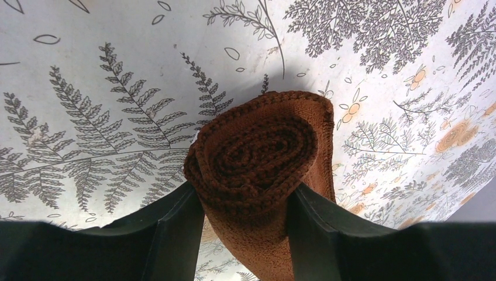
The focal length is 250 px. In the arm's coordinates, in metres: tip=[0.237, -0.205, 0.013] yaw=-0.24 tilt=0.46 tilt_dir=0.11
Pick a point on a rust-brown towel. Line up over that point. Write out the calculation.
Rust-brown towel: pixel (261, 149)
Going straight down, the gripper lands at: (244, 176)
Offset right in the image ~ 0.007 m
Offset up in the image ~ 0.024 m
Image right, in the arm's axes = (cos(yaw), sin(yaw)) = (cos(-0.24), sin(-0.24)) = (0.971, -0.238)
Image up, in the arm's axes = (-sin(yaw), cos(yaw)) = (0.238, 0.971)
Move = offset right * image right + offset up * image up = 0.007 * (0.971, -0.238) + 0.024 * (0.238, 0.971) = (0.013, 0.022) m
Target = tip + move = (0.237, -0.205) + (0.013, 0.022) = (0.250, -0.183) m
Distance to move = sqrt(0.013**2 + 0.022**2) = 0.026 m
Lined up already (within 0.02 m)? 0.026 >= 0.02, so no
